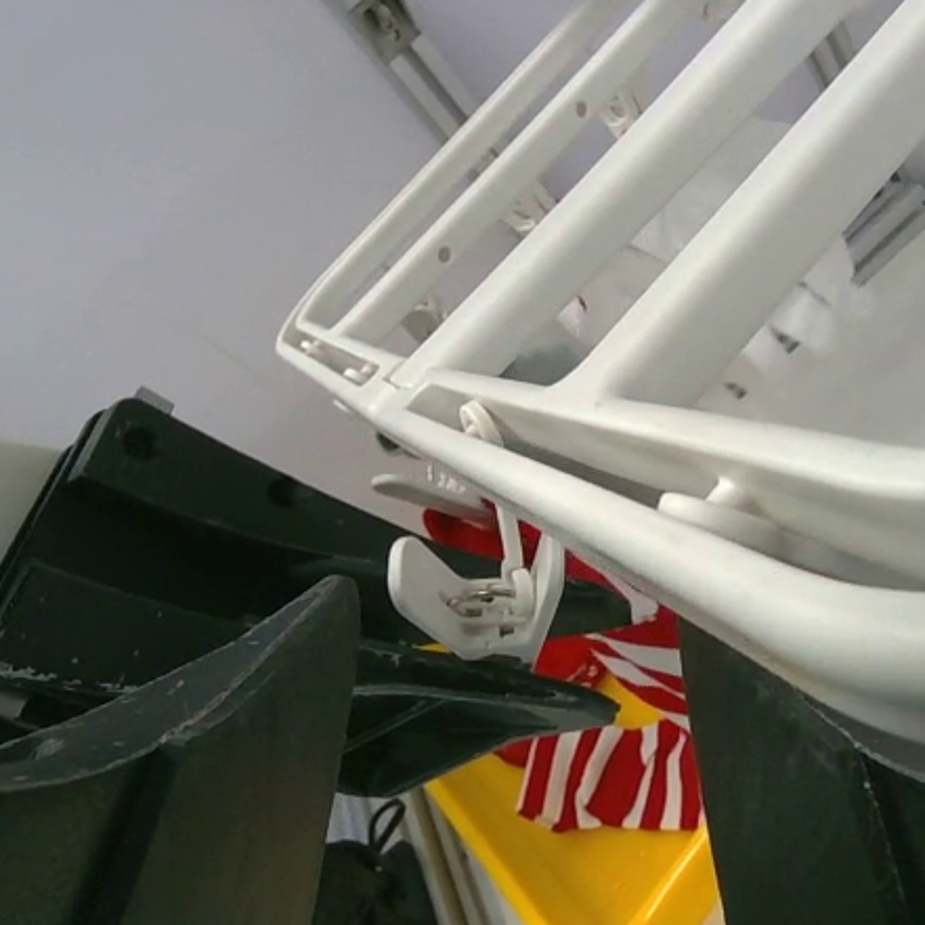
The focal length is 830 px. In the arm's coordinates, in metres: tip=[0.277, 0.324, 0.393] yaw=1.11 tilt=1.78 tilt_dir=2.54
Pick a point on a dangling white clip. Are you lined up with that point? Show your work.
Dangling white clip: at (500, 615)
Spot straight below the gripper: below the image
Offset right in the image ≈ -0.012 m
Offset up in the image ≈ 0.010 m
Image right, in the arm's axes = (cos(yaw), sin(yaw)) = (cos(1.11), sin(1.11)) = (0.445, 0.896)
Image up, in the arm's axes = (-sin(yaw), cos(yaw)) = (-0.896, 0.445)
Move = offset right × image right + offset up × image up = -0.012 × (0.445, 0.896) + 0.010 × (-0.896, 0.445) = (-0.014, -0.006) m
Target = tip + move = (0.277, 0.324) + (-0.014, -0.006) = (0.263, 0.318) m
Length of the move = √((-0.014)² + (-0.006)²) = 0.015 m
Lined up (within 0.02 m)? 0.015 < 0.02, so yes
